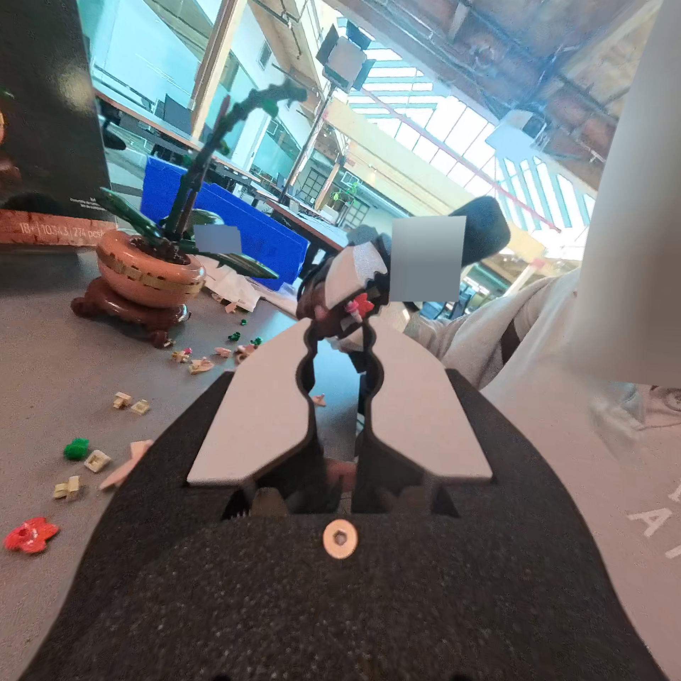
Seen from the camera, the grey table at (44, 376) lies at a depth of 18 cm.
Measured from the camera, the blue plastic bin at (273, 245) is 52 cm away.
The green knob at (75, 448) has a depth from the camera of 15 cm.
